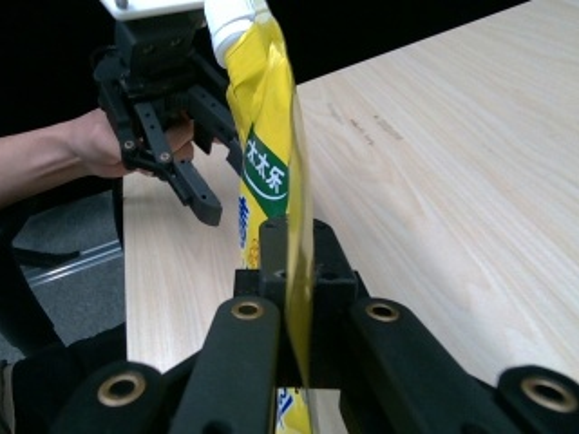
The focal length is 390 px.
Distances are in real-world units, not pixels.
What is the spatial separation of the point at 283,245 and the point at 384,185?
0.931 ft

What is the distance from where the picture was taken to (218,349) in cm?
6.0

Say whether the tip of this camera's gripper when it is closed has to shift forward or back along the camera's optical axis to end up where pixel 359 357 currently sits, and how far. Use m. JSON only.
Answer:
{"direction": "back", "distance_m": 0.044}

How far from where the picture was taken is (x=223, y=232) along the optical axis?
0.36 metres

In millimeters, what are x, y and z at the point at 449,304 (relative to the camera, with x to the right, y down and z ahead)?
(107, 59, 275)

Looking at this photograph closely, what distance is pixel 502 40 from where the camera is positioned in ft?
1.58

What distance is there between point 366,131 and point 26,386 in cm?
43.1

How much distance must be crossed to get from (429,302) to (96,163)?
0.29 meters

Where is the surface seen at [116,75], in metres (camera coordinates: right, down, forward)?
(-0.114, -0.093, 0.248)

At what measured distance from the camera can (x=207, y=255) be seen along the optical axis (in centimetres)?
34.3

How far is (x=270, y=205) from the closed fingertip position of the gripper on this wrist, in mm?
18

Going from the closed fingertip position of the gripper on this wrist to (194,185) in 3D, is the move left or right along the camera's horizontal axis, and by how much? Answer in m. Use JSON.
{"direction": "left", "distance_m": 0.054}

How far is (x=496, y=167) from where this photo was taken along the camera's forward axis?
0.35m

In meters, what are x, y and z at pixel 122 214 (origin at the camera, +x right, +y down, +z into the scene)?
(-0.198, -0.003, 0.446)

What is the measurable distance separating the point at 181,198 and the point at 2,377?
1.107 feet

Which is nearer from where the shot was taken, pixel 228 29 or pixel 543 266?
pixel 228 29

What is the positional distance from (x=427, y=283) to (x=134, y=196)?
30.7 cm

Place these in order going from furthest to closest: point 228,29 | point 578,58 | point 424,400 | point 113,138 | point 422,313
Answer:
point 578,58, point 113,138, point 422,313, point 228,29, point 424,400

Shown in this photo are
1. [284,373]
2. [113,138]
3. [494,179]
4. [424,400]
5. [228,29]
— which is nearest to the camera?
[424,400]

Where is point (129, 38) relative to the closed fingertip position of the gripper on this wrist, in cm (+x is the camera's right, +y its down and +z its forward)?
(-9.6, -11.8, 11.9)

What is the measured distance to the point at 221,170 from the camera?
0.42 meters

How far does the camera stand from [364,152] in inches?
15.58

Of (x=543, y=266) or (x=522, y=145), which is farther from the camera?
(x=522, y=145)

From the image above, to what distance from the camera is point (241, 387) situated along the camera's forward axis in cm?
5.3

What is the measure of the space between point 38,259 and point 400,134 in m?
1.35

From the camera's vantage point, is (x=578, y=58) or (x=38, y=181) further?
(x=578, y=58)

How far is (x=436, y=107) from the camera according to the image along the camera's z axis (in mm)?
421
